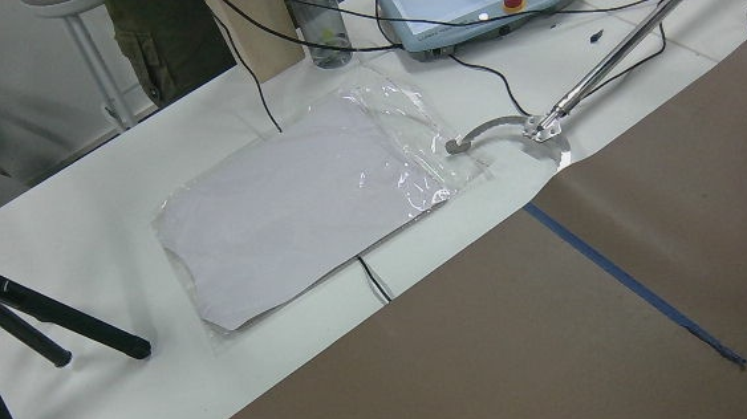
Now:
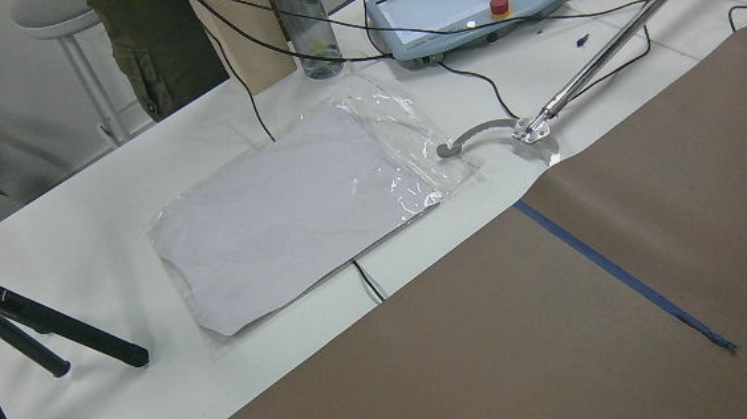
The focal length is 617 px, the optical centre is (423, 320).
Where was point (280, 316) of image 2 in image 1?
[284, 311]
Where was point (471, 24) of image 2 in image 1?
[483, 16]
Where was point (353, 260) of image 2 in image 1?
[358, 257]
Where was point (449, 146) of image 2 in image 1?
[458, 142]
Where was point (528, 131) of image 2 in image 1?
[539, 130]
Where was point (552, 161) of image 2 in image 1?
[563, 161]
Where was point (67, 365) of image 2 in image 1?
[68, 355]
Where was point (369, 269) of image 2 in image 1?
[375, 267]
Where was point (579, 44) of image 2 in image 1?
[592, 40]
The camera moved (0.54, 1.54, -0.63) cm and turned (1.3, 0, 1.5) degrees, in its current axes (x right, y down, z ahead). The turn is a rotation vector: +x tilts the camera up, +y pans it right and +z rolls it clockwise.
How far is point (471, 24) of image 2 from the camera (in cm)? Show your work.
In image 1: (483, 16)
Lens distortion: small
Without the rotation = (483, 16) rotated by (-1.3, 0, -1.5) degrees = (475, 32)
Shift in y = 32 - 24 = 8 px, too small to triangulate
Depth ≈ 95.7 cm
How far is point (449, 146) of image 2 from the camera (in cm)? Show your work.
In image 1: (458, 142)
Lens distortion: small
Without the rotation = (458, 142) rotated by (-1.3, 0, -1.5) degrees = (453, 156)
Shift in y = 156 - 146 = 10 px
Pixels from centre = 156 - 320 = -164 px
Depth = (focal length * move down - pixels from centre * move ahead) / shift = (617 * 1.54 - (-164) * (-0.63)) / 10 = (950.18 - 103.32) / 10 = 846.86 / 10 = 84.7 cm
